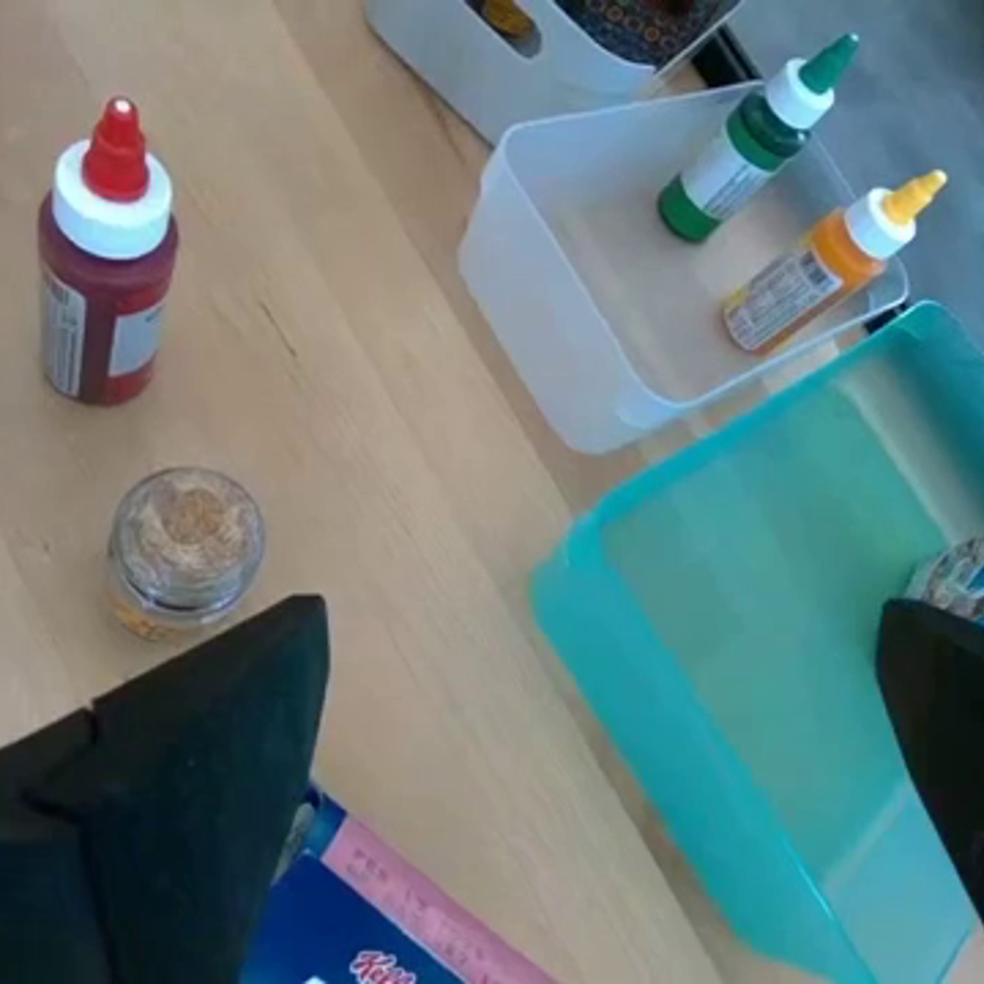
How far should you strafe to line up with the green tray at column 807, row 681 (meters)? Answer in JSON. Positive means right.
Answer: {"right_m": 0.11}
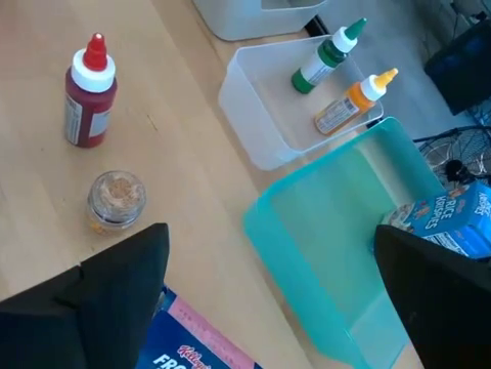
How far should you strafe to line up with the red-capped bottle (meters)? Answer in JSON. Use signs: + is right.
Answer: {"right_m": -0.12}
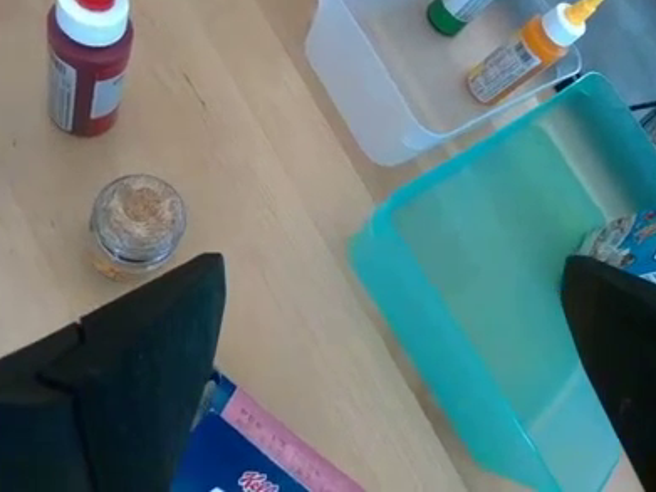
How far should you strafe to line up with the small jar (meters)? Answer in JSON. Use signs: + is right.
Answer: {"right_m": -0.10}
